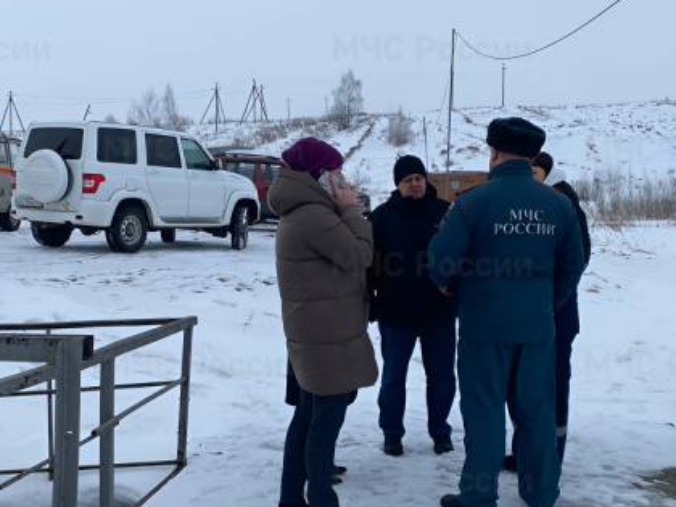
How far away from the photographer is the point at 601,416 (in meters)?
6.71

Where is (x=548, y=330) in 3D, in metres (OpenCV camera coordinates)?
(0.93, 0.35, 4.32)

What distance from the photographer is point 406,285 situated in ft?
16.4

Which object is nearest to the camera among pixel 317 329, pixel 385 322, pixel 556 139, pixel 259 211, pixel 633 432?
pixel 317 329

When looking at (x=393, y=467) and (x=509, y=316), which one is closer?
(x=509, y=316)

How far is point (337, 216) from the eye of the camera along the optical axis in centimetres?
399

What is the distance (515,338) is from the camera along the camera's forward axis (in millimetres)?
4266

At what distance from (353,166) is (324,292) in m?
33.6

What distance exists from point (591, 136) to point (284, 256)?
138ft

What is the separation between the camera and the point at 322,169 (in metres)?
4.00

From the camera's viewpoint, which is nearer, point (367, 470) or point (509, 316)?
point (509, 316)

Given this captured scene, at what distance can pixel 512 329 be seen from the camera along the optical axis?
4261mm

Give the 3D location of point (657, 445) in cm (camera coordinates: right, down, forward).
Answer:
(190, 115, 585)

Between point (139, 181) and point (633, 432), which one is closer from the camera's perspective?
point (633, 432)

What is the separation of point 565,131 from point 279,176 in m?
42.9

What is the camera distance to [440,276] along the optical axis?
4.32 metres

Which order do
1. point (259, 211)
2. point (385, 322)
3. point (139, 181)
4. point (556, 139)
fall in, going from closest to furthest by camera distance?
point (385, 322)
point (139, 181)
point (259, 211)
point (556, 139)

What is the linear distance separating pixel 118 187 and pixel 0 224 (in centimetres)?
631

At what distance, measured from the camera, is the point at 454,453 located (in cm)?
554

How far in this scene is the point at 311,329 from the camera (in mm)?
3946

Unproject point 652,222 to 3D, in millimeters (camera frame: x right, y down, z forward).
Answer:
(7250, -707, 22637)

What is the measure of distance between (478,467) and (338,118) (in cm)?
4630

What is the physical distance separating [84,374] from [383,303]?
3.61 meters
